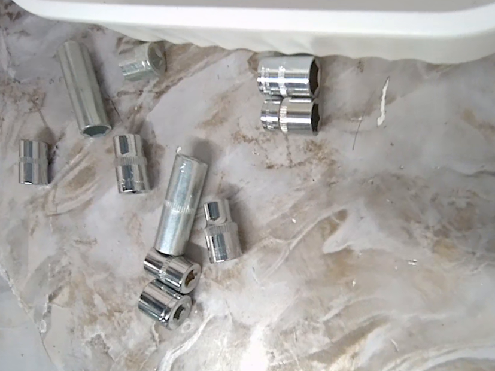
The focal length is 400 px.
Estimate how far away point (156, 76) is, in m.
0.22
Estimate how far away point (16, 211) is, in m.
0.27
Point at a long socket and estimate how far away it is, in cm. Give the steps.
Location: (188, 171)
Edges: (167, 254), (192, 158)
Size in pixels = √((192 − 167)² + (254 − 158)²) = 99 px
True size ≈ 4.8 cm
Distance from the camera = focal length × true size ÷ size in pixels = 400 × 4.8 ÷ 99 = 19.4 cm
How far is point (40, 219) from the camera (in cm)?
26.5
